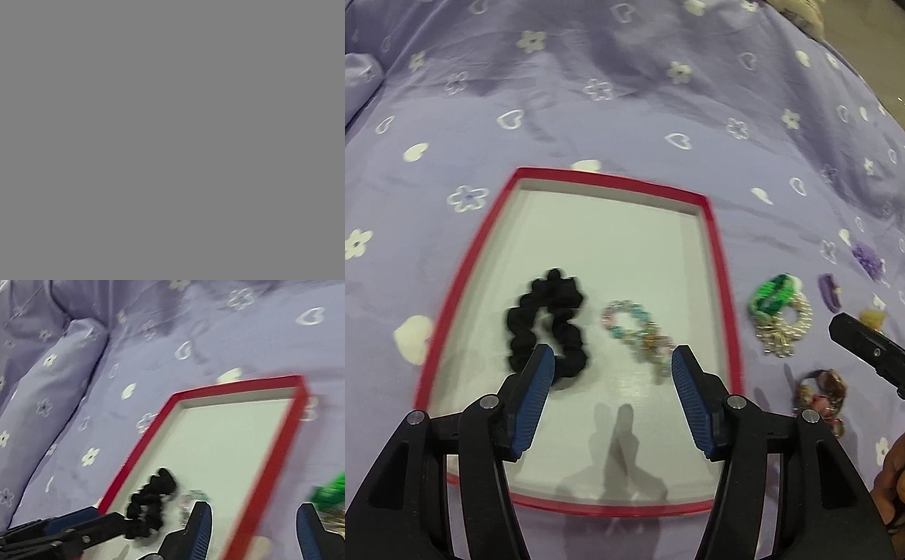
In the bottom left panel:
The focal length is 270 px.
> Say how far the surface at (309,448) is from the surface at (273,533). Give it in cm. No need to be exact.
8
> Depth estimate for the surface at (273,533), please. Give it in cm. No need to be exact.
18
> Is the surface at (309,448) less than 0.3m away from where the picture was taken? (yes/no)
yes
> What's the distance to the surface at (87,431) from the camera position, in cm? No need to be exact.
58
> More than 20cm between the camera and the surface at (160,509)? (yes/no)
yes
